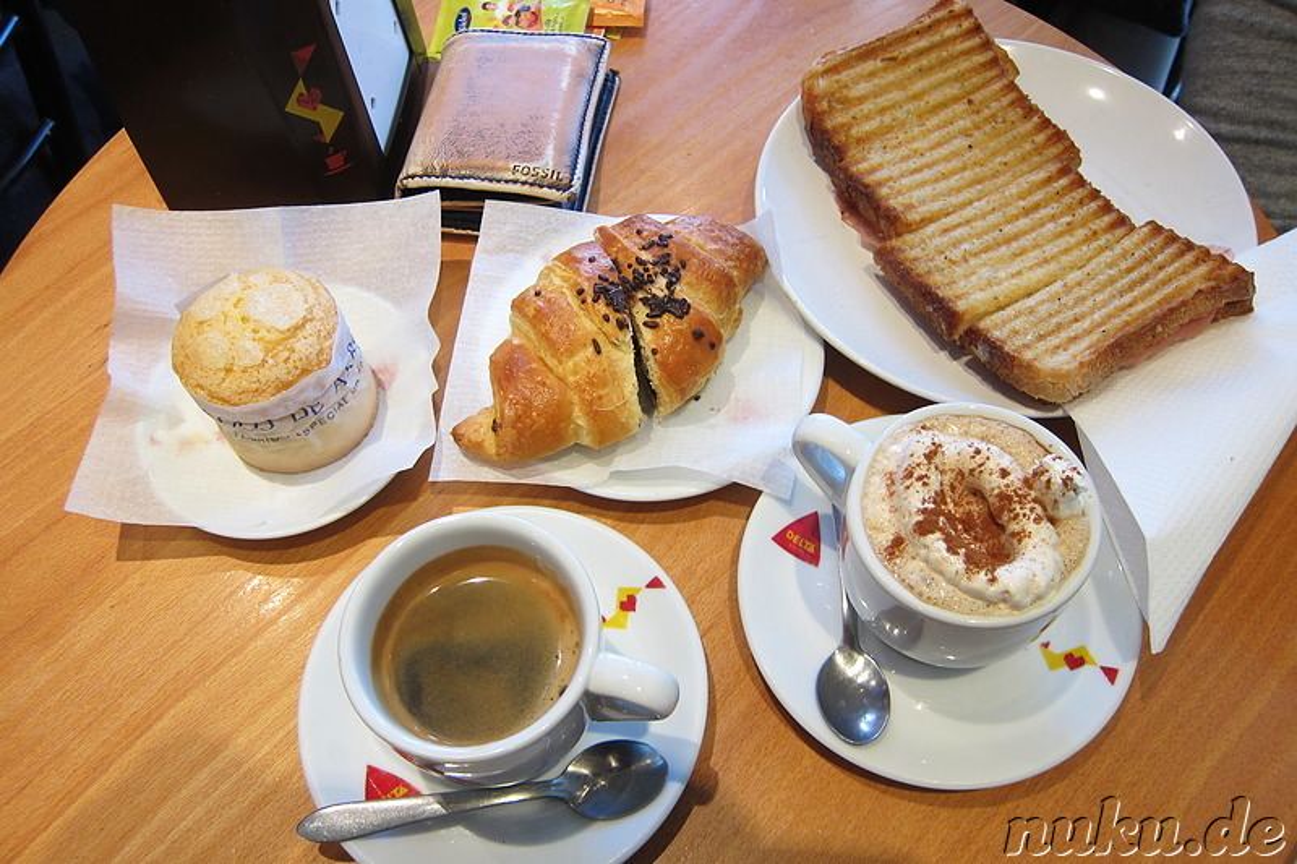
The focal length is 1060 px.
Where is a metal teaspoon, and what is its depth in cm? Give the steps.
Pixel: (576, 783)
Edges: (297, 829), (663, 770)
Apparent size = sqrt((663 - 297)^2 + (829 - 770)^2) = 371 px
Real size ≈ 12.0 cm
Depth = focal length * real size / apparent size = 1060 * 12.0 / 371 = 34.3 cm
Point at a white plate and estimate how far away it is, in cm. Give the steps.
Pixel: (1111, 158)
Edges: (790, 294), (1208, 138)
Apparent size = sqrt((1208 - 790)^2 + (294 - 138)^2) = 446 px
Real size ≈ 22.0 cm
Depth = focal length * real size / apparent size = 1060 * 22.0 / 446 = 52.3 cm
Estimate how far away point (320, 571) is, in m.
0.424
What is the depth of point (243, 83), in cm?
45.5
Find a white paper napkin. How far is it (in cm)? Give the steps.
Pixel: (672, 441)
Edges: (461, 321), (798, 419)
Apparent size = sqrt((798 - 461)^2 + (419 - 321)^2) = 351 px
Real size ≈ 15.2 cm
Depth = focal length * real size / apparent size = 1060 * 15.2 / 351 = 45.9 cm
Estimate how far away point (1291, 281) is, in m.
0.473
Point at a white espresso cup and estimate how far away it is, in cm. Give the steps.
Pixel: (556, 722)
Edges: (352, 595), (667, 715)
Apparent size = sqrt((667 - 352)^2 + (715 - 595)^2) = 337 px
Real size ≈ 10.2 cm
Depth = focal length * real size / apparent size = 1060 * 10.2 / 337 = 32.1 cm
